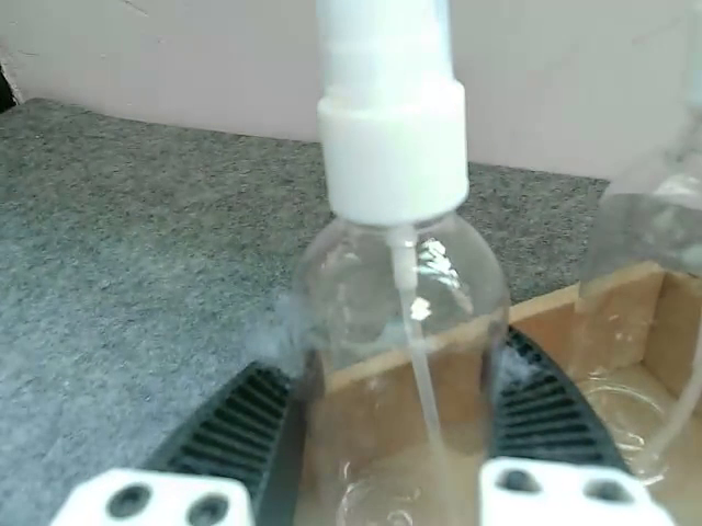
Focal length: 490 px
The point at (x=195, y=36) has a depth from the camera of 11.1 in.
The point at (x=514, y=39) lies at roughly 8.8 in from the camera.
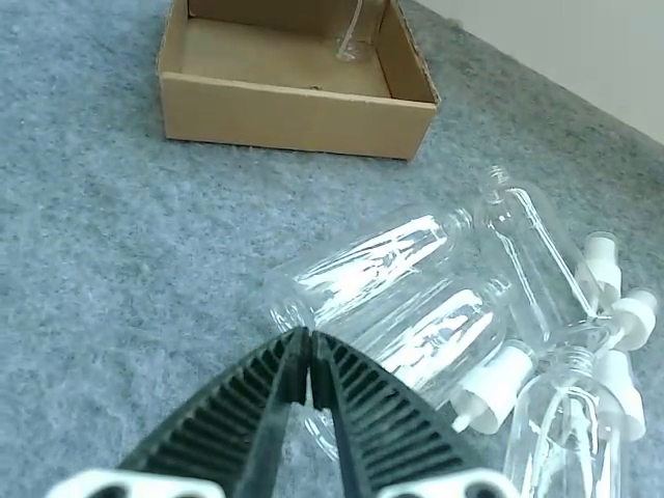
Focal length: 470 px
The point at (x=17, y=365) has a depth from the camera of 6.9 in.
The point at (x=98, y=239) lies at roughly 8.5 in from the camera.
